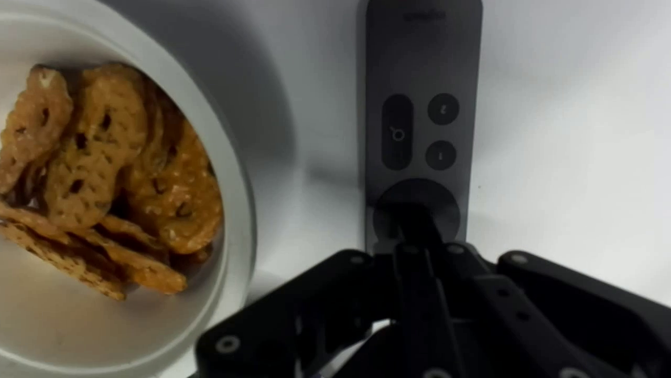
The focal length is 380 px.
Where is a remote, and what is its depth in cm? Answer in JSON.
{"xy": [424, 58], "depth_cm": 15.9}
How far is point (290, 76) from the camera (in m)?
0.169
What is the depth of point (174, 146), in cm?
15.6
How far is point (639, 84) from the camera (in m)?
0.163
